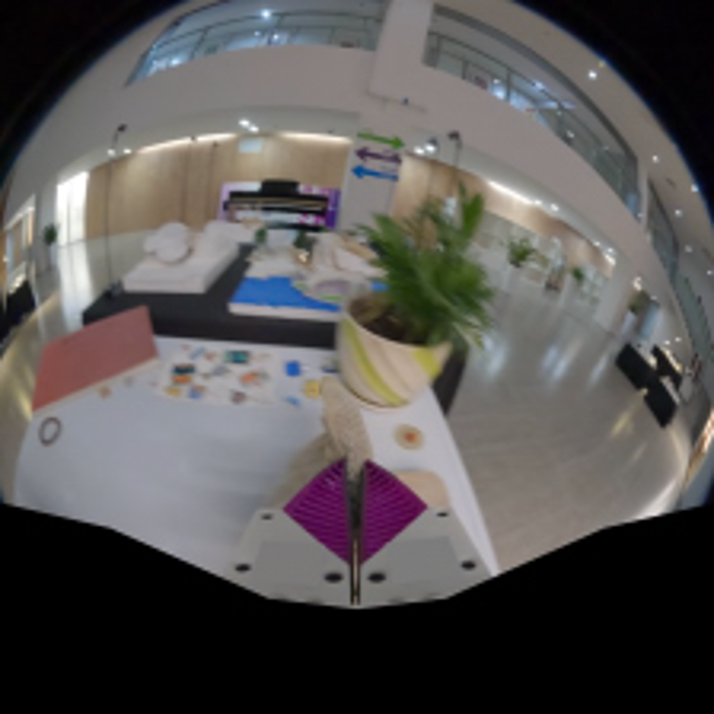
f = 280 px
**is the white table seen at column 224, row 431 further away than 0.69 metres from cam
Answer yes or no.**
No

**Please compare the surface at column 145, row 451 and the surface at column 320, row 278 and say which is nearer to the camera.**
The surface at column 145, row 451

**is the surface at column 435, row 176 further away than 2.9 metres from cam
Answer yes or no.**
Yes

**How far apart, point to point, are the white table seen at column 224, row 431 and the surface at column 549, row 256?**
7.615 metres

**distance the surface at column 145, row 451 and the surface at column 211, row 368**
0.206 metres

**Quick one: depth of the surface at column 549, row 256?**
5.440 metres

